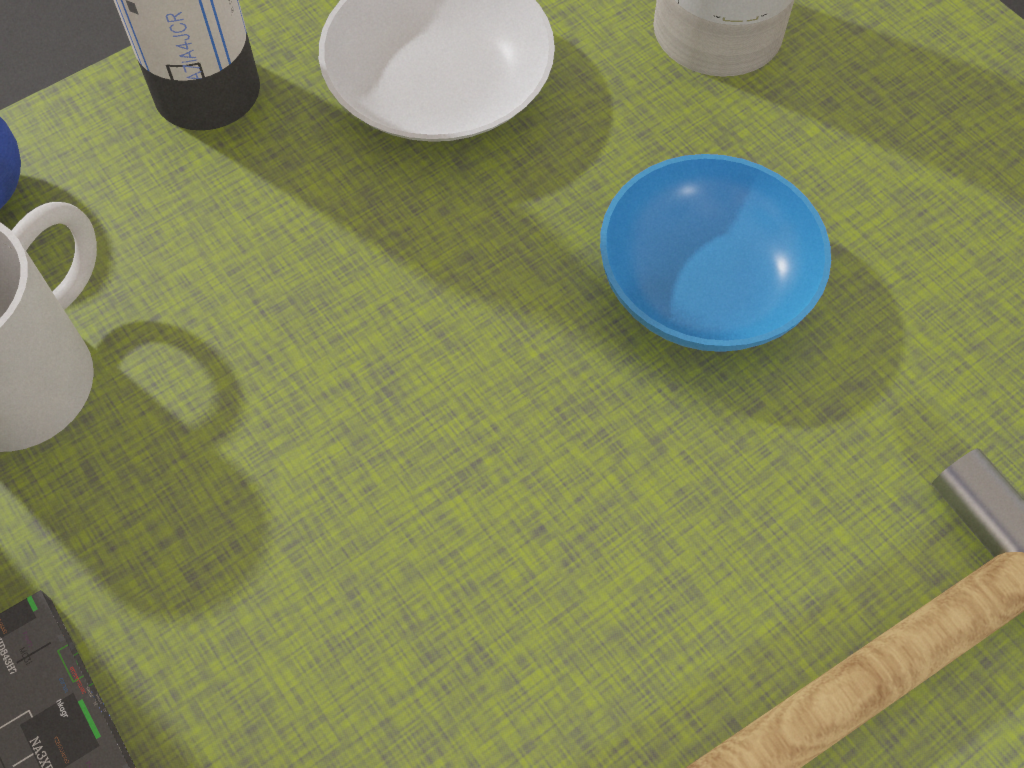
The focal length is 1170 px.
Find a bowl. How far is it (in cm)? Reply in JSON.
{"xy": [714, 252], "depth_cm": 60.7}
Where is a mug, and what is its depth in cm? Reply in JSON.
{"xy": [41, 332], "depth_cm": 51.4}
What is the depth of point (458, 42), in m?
0.673
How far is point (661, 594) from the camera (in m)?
0.526
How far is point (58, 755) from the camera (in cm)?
47.9
